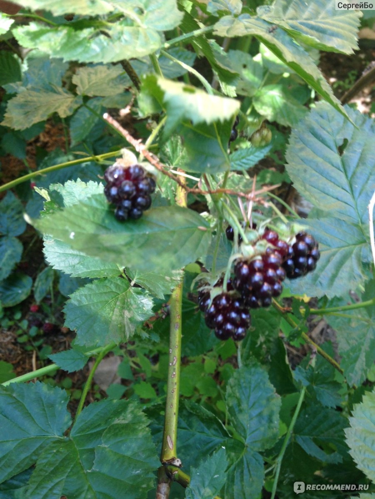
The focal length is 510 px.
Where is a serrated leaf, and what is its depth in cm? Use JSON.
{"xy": [131, 234], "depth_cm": 19.1}
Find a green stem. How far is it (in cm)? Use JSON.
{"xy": [174, 365], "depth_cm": 26.8}
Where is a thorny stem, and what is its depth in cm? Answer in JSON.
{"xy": [176, 179], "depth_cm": 19.8}
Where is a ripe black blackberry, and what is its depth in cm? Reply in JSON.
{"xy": [128, 190], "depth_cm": 18.5}
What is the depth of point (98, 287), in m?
0.27
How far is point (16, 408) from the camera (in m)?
0.27
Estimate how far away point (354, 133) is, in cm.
30.4
